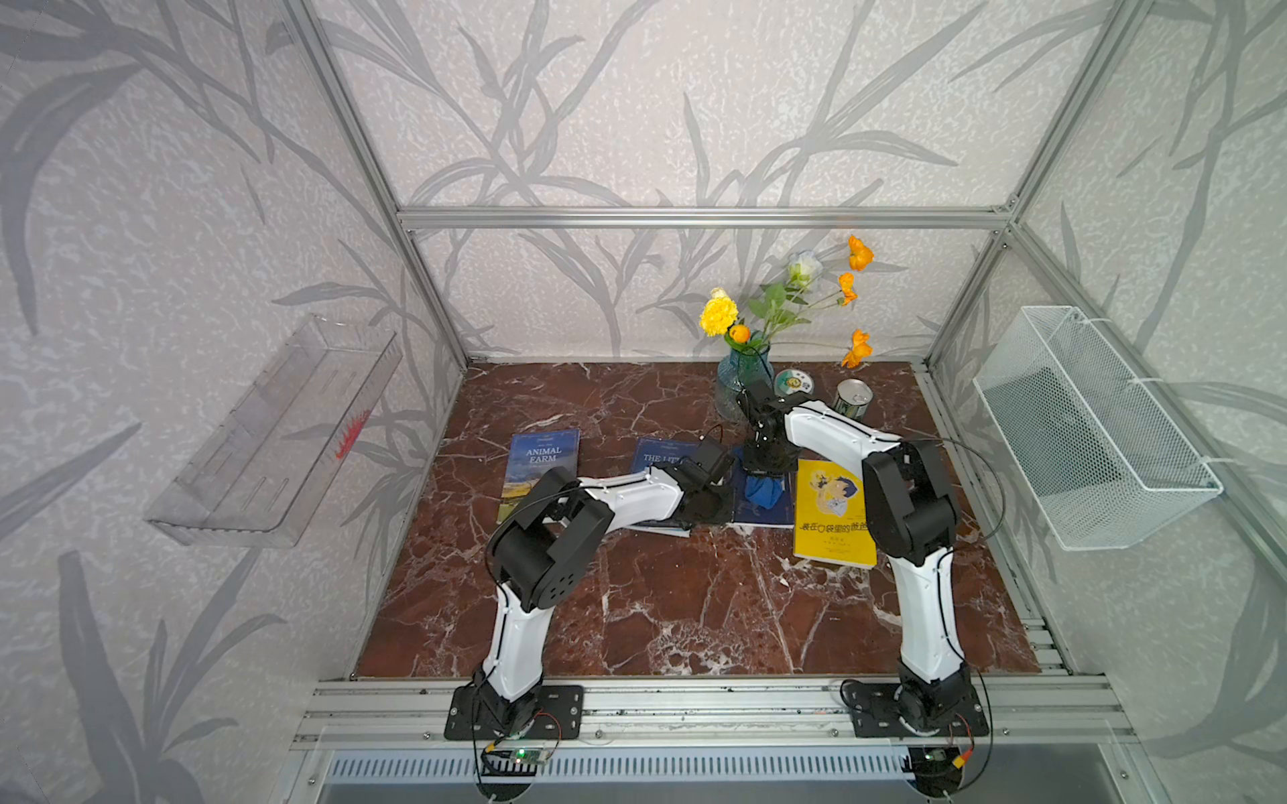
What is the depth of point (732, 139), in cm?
87.8
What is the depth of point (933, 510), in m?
0.581
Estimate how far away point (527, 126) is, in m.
0.854
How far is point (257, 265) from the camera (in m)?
0.674
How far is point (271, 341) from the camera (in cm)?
69.7
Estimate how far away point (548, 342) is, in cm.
124.2
